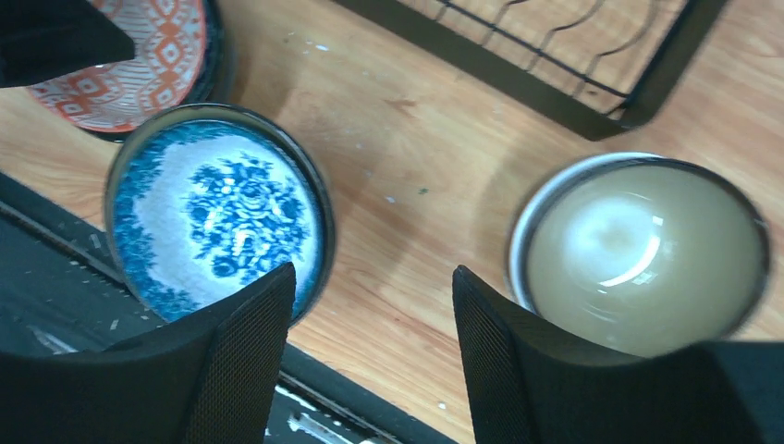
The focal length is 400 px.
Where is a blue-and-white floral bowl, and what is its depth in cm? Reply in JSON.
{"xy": [218, 214], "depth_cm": 24.8}
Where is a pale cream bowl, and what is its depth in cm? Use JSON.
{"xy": [638, 254], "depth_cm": 23.5}
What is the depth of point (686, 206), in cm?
19.8
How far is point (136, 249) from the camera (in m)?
0.221
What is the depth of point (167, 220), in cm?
23.6
